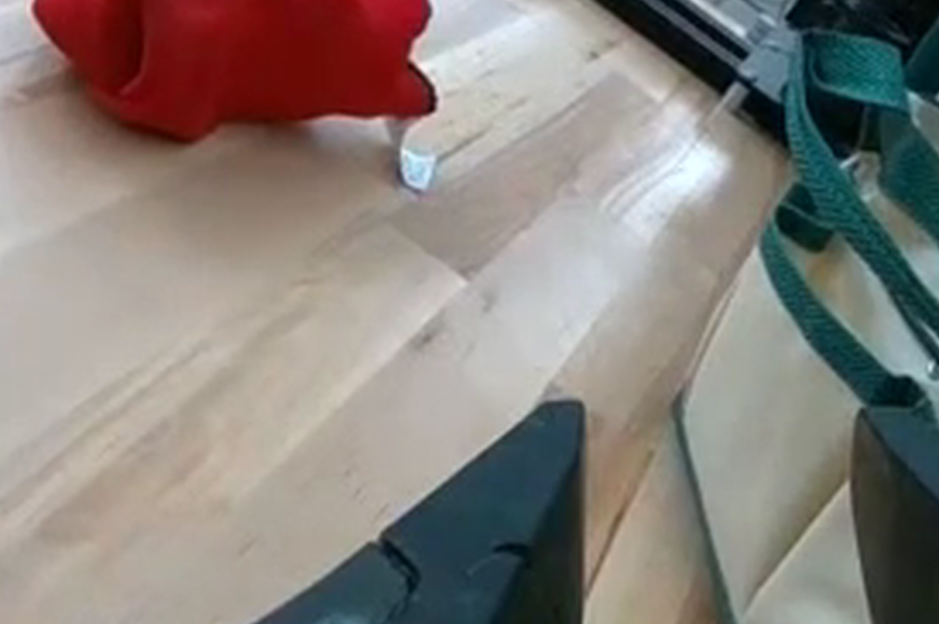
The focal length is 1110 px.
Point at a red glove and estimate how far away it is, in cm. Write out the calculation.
Pixel: (214, 25)
Opposite edges: (54, 38), (427, 12)
Apparent size = sqrt((427 - 54)^2 + (38 - 12)^2) = 374 px
Actual size ≈ 12.5 cm
Depth = focal length * actual size / apparent size = 1110 * 12.5 / 374 = 37.1 cm
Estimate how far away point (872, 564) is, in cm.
10.0
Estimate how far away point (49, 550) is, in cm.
23.4
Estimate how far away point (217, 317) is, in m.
0.316
